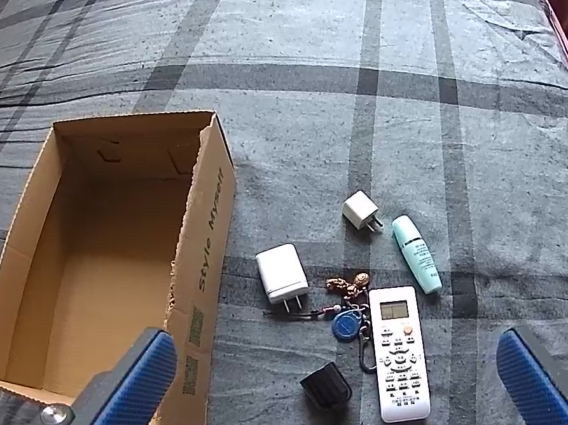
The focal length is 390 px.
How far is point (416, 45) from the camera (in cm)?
57.1
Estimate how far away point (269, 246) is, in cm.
42.0
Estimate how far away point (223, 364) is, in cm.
35.9
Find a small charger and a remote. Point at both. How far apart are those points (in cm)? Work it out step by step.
Small charger: pixel (281, 270), depth ≈ 38.6 cm
Remote: pixel (404, 399), depth ≈ 33.5 cm
Difference in the image plane ≈ 16.7 cm
Depth difference = 38.6 − 33.5 = 5.1 cm
Straight-line distance = √(difference in the image plane² + depth difference²) = √(16.7² + 5.1²) = 17.5 cm
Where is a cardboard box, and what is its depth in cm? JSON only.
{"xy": [115, 245], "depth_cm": 41.2}
